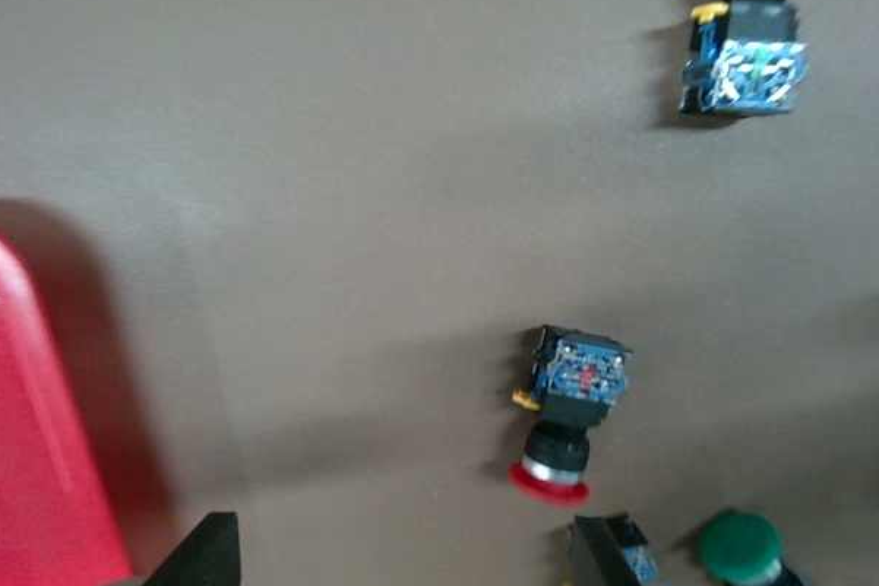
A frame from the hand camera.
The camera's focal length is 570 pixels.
The distance separating the green cap from the fingertips is 20.2 centimetres.
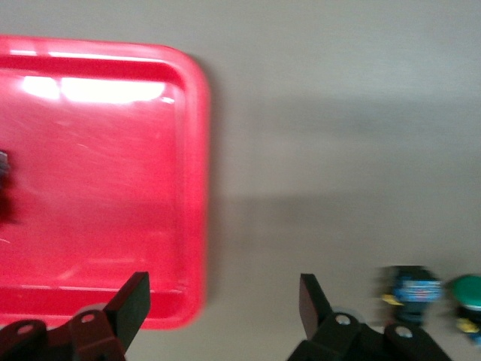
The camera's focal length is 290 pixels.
The distance separating the tray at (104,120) from the fingertips is 19.2 centimetres.
